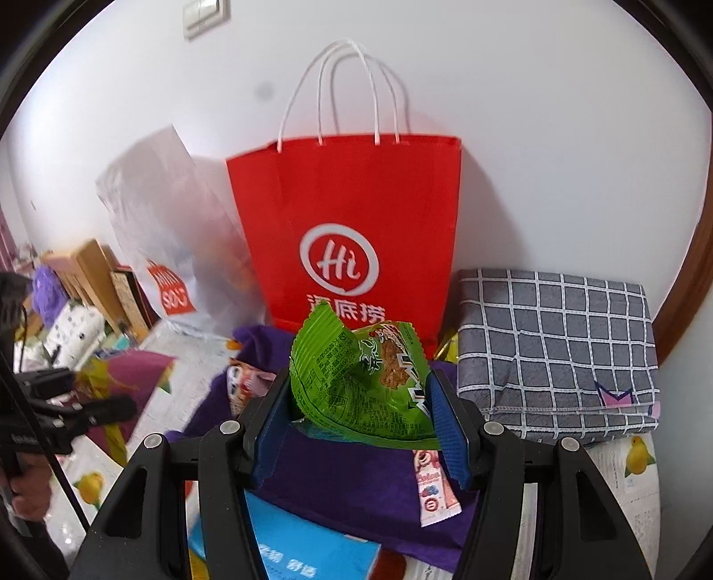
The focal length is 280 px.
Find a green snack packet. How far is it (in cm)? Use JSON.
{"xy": [357, 384], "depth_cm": 9.9}
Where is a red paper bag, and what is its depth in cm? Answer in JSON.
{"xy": [357, 214], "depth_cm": 23.7}
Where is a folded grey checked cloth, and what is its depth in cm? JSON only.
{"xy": [557, 348], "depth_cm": 28.1}
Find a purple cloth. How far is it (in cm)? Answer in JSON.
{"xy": [348, 486], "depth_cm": 23.2}
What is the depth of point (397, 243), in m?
0.246
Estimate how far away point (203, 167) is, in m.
0.348
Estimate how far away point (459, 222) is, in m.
0.332
